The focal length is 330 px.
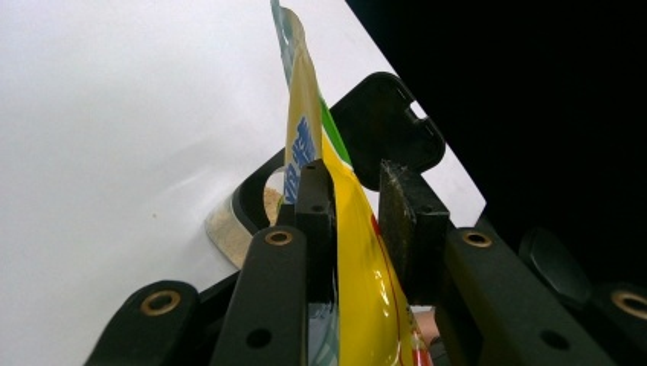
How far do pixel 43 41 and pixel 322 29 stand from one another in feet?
0.968

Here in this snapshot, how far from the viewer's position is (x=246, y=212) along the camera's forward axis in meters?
0.207

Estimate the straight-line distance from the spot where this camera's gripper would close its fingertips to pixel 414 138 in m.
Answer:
0.118

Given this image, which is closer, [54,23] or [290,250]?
[290,250]

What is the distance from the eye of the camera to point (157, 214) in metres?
0.251

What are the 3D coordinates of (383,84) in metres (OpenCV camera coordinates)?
(0.038, -0.062, 0.207)

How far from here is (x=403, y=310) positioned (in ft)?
0.284

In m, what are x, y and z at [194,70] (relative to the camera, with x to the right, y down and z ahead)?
(-0.121, -0.106, 0.309)

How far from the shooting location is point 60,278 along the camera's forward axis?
8.17 inches

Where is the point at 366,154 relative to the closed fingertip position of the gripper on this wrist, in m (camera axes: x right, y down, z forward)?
(0.021, -0.022, 0.125)

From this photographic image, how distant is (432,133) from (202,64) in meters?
0.229

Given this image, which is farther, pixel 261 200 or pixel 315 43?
pixel 315 43

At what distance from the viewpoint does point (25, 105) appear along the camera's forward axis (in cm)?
22.7

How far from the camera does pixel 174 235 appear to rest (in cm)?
25.3

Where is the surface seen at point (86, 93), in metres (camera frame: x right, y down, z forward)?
(-0.181, -0.068, 0.251)

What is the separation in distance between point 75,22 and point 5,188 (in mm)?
145

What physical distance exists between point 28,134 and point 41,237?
2.82 inches

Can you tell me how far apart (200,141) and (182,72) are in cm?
6.9

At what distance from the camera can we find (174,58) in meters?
0.302

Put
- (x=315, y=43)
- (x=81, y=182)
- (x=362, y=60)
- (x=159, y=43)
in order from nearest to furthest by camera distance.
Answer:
(x=81, y=182) < (x=159, y=43) < (x=315, y=43) < (x=362, y=60)

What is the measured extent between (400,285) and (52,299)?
22.4cm

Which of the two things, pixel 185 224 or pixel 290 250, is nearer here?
pixel 290 250

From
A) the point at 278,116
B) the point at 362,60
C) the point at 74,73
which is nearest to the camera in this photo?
the point at 74,73

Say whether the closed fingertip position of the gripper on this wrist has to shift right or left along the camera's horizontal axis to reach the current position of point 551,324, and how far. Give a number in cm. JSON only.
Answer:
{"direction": "right", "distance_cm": 2.6}

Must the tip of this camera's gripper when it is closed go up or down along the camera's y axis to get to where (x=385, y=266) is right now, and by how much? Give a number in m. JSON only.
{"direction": "down", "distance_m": 0.021}

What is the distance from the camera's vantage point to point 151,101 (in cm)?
27.7

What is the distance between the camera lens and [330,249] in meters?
0.082
